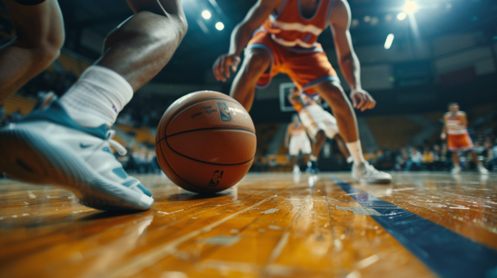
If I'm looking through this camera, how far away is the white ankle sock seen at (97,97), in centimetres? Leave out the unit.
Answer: 51
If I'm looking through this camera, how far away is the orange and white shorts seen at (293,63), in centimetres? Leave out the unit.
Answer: 134
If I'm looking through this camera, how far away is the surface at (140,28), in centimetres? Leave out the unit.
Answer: 55
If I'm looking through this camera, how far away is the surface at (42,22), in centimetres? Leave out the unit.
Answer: 70
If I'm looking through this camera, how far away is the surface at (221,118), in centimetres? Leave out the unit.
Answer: 79
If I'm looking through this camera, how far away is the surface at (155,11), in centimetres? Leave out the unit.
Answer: 60
